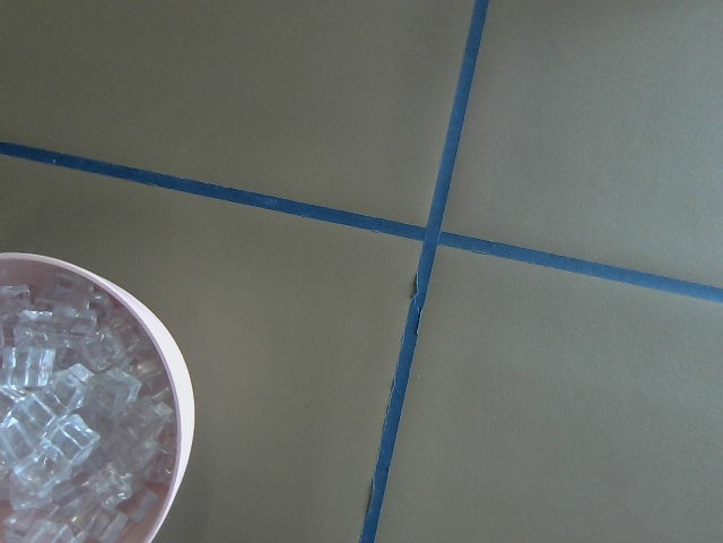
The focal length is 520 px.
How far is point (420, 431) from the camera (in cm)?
37.6
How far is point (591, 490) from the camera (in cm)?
37.0
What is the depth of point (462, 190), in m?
0.381
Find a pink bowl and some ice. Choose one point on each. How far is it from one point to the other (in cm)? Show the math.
Pink bowl: at (18, 266), depth ~ 30.8 cm
Ice: at (26, 364), depth ~ 32.6 cm
Difference in the image plane ~ 6.2 cm
Depth difference = 32.6 - 30.8 = 1.8 cm
Total distance = sqrt(difference in the image plane**2 + depth difference**2) = sqrt(6.2**2 + 1.8**2) = 6.5 cm
